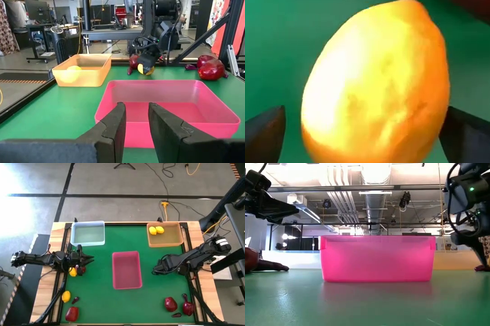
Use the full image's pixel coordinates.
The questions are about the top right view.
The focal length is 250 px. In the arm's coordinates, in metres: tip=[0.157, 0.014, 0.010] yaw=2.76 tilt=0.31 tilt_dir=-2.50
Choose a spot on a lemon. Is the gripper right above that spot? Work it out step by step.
Lemon: at (374, 97)
Going straight down, the gripper lands at: (368, 119)
Offset right in the picture ≈ -0.006 m (measured in the arm's xy plane; from this camera angle, the point appears right of the landing spot)
Offset up in the picture ≈ 0.014 m
Picture right, in the arm's axes = (cos(yaw), sin(yaw)) = (cos(2.76), sin(2.76)) = (-0.928, 0.372)
Picture up, in the arm's axes = (-sin(yaw), cos(yaw)) = (-0.372, -0.928)
Move = offset right × picture right + offset up × picture up = -0.006 × (-0.928, 0.372) + 0.014 × (-0.372, -0.928) = (0.000, -0.015) m
Target = tip + move = (0.157, 0.014) + (0.000, -0.015) = (0.157, -0.001) m
Length of the move = √(0.000² + (-0.015)²) = 0.015 m
Lined up (within 0.02 m)? 0.015 < 0.02, so yes
